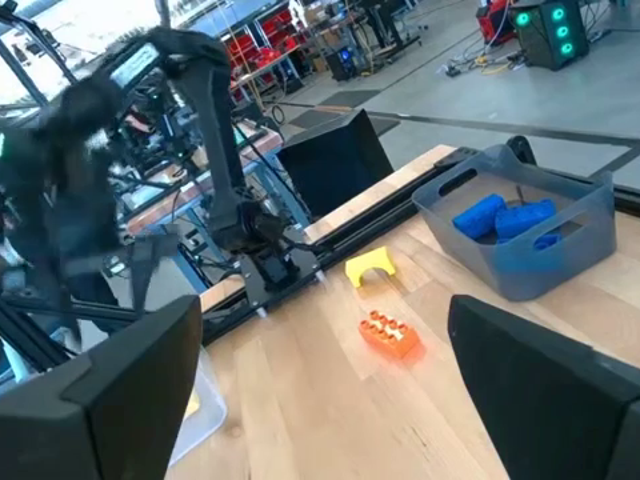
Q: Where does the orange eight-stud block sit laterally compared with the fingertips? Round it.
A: right by 0.09m
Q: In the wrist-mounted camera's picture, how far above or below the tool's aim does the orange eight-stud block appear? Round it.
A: down by 0.20m
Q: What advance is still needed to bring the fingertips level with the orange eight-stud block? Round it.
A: 0.30m
